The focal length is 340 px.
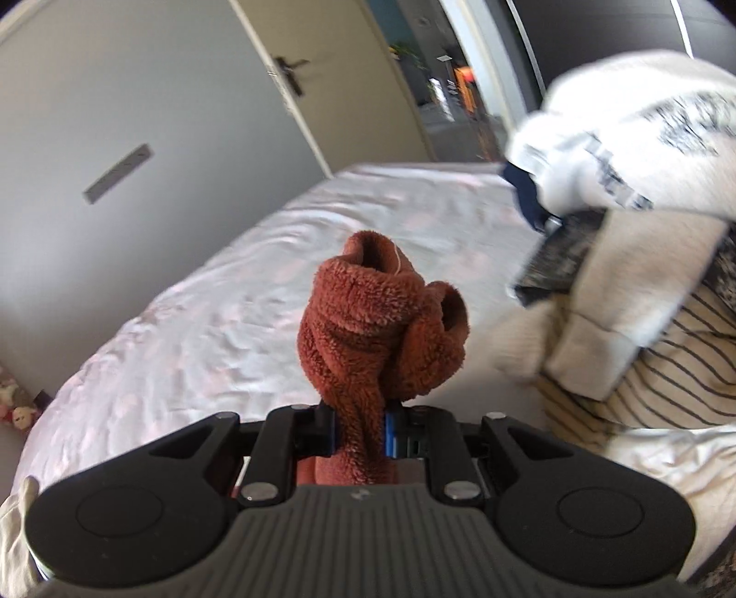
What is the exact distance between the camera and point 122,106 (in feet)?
4.12

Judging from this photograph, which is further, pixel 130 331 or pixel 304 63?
pixel 304 63

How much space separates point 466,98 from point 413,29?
6.023 ft

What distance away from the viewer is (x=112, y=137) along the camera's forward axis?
129.3cm

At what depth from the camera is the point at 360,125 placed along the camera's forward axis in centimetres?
179.8

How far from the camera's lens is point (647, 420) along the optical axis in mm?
162

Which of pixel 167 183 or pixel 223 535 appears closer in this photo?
pixel 223 535

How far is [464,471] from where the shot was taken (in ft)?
0.20

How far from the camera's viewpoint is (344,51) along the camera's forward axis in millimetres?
1582

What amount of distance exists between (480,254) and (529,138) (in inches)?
7.62

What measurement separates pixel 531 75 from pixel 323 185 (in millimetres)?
1127

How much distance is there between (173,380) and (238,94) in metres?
1.64

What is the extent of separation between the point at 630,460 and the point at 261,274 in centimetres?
73.1

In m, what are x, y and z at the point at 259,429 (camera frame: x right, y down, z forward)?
(-0.027, 0.032, 0.084)

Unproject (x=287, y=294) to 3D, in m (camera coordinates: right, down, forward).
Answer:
(-0.134, -0.026, 0.614)

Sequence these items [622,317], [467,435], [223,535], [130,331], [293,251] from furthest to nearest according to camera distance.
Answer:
[130,331] → [293,251] → [622,317] → [467,435] → [223,535]

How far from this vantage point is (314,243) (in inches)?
29.37

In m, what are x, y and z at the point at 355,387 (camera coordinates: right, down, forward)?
(-0.002, 0.024, 0.105)

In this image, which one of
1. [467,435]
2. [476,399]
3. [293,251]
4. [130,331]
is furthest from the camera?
[130,331]

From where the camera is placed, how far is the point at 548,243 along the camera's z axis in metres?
0.33

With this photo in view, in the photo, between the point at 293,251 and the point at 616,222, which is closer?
the point at 616,222

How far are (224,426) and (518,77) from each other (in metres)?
1.76

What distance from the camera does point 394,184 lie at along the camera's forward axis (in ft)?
2.76
